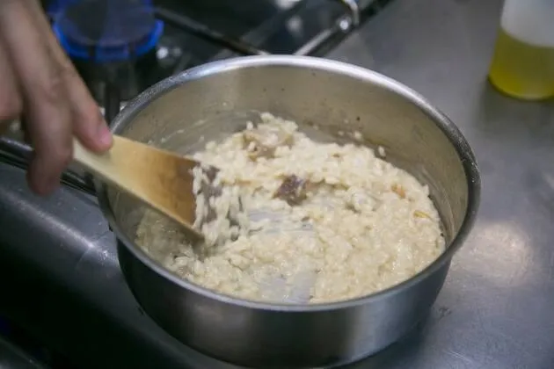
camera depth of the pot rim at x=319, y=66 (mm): 764
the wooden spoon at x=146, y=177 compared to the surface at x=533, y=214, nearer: wooden spoon at x=146, y=177
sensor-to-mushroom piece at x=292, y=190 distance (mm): 762
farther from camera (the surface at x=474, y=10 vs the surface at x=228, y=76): surface at x=474, y=10
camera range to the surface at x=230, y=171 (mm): 768
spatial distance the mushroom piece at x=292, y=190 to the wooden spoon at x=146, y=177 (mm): 122
